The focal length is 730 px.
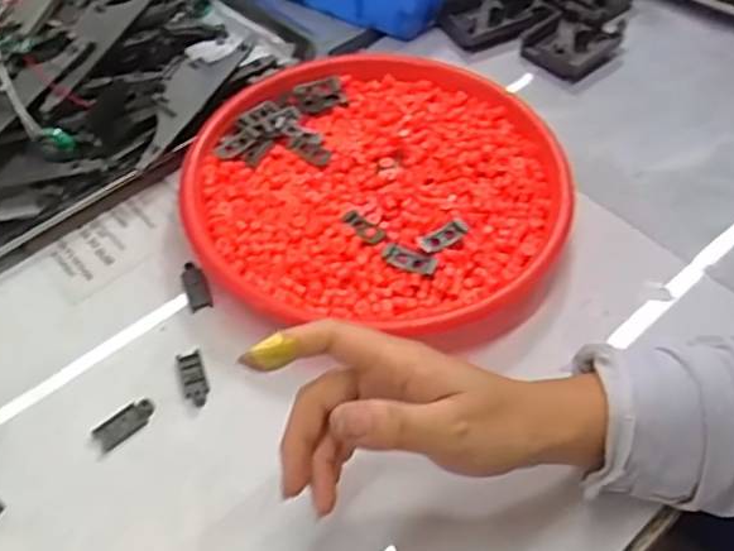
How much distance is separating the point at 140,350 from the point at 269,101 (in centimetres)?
21.6

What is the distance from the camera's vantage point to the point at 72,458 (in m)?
0.396

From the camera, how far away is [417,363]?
31.5 cm

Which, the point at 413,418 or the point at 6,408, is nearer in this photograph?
the point at 413,418

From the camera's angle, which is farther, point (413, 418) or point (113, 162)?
point (113, 162)

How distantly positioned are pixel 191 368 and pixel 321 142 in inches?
7.88

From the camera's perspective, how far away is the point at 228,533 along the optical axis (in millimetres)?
376

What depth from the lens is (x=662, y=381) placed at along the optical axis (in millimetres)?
360

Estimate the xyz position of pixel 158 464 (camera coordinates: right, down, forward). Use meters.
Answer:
(-0.114, 0.104, 0.395)

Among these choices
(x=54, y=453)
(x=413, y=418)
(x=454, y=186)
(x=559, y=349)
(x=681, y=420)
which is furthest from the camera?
(x=454, y=186)

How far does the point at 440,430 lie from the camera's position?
299 mm

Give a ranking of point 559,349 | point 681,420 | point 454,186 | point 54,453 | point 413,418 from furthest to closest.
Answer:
point 454,186 > point 559,349 > point 54,453 > point 681,420 > point 413,418

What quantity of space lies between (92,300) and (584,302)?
313 millimetres

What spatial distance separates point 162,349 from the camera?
43.8 centimetres

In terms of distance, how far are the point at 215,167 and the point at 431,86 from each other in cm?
18.1

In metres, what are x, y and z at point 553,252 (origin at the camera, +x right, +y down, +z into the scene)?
(0.113, -0.014, 0.447)

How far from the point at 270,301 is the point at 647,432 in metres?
0.212

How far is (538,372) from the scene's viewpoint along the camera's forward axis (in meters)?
0.448

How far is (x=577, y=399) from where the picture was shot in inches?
13.46

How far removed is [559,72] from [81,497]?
480 mm

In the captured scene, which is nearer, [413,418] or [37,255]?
[413,418]

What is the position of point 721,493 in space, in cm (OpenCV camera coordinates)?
(17.3, 10.7, 36.6)

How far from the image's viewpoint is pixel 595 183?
532mm
